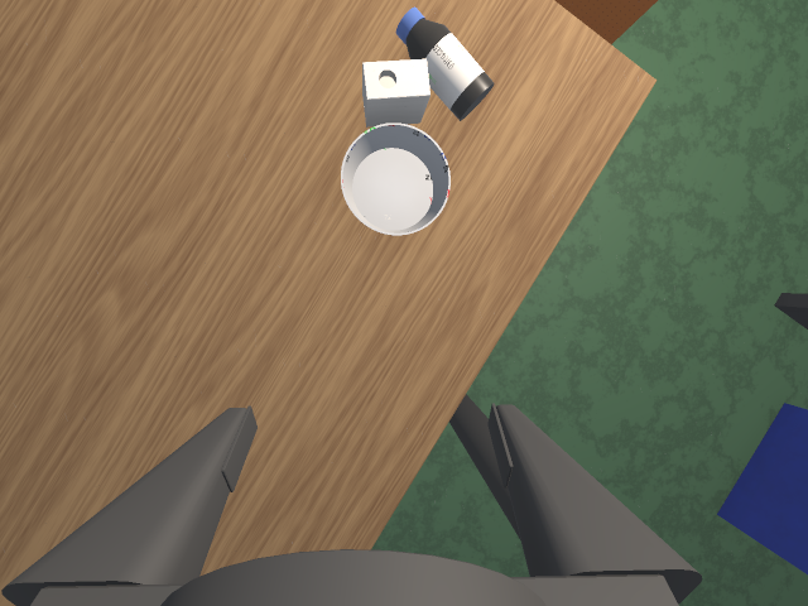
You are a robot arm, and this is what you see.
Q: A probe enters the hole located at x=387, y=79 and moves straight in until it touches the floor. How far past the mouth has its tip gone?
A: 1.1 cm
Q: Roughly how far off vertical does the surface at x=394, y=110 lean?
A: 0 deg
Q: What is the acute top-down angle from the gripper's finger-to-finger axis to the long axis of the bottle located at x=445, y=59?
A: 46 deg
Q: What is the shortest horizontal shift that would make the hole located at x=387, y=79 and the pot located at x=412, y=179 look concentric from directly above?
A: 8.7 cm
